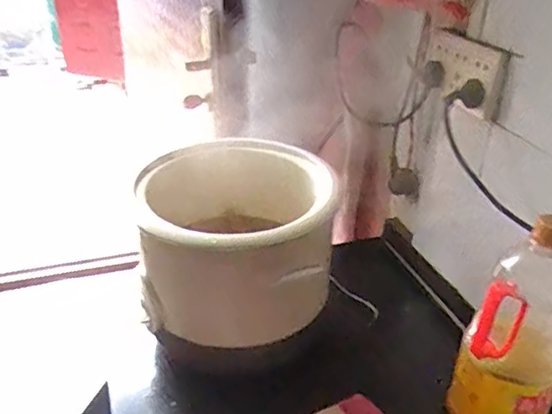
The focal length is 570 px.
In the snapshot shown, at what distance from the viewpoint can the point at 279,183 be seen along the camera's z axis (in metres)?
0.88

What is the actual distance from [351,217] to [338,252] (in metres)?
0.14

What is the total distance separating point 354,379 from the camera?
1058 millimetres

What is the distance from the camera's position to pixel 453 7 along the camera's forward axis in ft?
2.61

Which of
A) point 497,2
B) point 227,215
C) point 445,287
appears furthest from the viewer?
point 445,287

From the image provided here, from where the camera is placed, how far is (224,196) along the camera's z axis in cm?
85.0

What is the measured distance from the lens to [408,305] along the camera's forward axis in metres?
1.04

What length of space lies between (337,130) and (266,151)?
32.7 cm

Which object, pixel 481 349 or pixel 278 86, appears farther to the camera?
pixel 278 86

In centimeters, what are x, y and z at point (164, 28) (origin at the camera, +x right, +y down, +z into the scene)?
(-40.1, -64.2, 205.7)

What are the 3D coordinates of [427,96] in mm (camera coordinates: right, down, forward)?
(236, -171, 887)

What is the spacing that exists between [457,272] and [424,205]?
0.14 m

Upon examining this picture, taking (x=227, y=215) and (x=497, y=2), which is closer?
(x=497, y=2)

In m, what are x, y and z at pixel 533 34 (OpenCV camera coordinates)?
(0.311, -0.208, 0.690)

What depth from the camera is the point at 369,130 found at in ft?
3.56

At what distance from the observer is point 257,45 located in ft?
4.10

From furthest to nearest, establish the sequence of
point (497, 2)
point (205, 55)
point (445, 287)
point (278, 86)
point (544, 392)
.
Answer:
1. point (278, 86)
2. point (205, 55)
3. point (445, 287)
4. point (497, 2)
5. point (544, 392)

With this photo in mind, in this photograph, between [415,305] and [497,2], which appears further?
[415,305]

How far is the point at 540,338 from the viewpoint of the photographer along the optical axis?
0.62 m

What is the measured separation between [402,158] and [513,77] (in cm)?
27.5

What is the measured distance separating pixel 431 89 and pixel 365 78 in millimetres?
188

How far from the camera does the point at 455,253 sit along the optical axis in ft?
3.24

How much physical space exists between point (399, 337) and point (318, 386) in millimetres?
174
